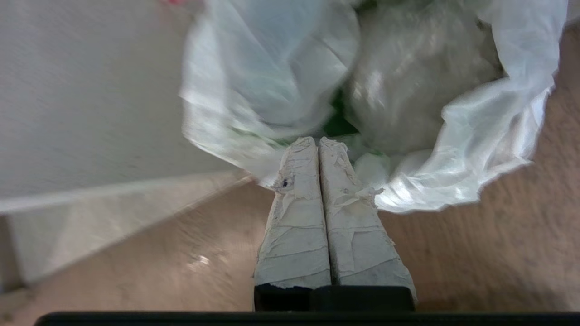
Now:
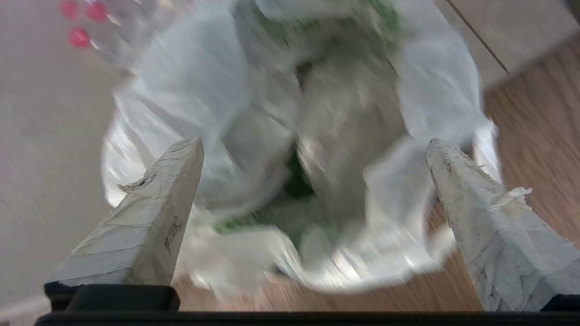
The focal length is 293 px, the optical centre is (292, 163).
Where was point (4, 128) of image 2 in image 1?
[42, 30]
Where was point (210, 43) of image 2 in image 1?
out of view
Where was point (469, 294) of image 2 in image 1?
[461, 241]
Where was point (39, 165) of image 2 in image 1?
[75, 73]
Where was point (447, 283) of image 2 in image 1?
[442, 230]
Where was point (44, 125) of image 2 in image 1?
[78, 34]
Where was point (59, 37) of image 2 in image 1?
out of view
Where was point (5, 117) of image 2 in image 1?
[43, 20]
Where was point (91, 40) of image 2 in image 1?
out of view
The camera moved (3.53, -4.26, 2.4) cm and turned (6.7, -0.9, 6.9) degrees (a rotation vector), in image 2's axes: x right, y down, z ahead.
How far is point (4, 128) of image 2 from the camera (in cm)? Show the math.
Match in image 1: (42, 30)
Lens distortion: small
Corrected for the turn = (42, 30) rotated by (-6.7, 0.9, -6.9) degrees = (48, 99)
Shift in x = 48 - 4 = 44 px
Pixels from centre = 48 - 292 = -244 px
Depth = (focal length * move right - pixels from centre * move ahead) / shift = (293 * 3.53 - (-244) * 2.4) / 44 = (1034.29 - (-585.6)) / 44 = 1619.89 / 44 = 36.8 cm
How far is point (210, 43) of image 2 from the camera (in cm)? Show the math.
Match in image 1: out of view, so can't triangulate
Estimated depth ≈ 17.2 cm
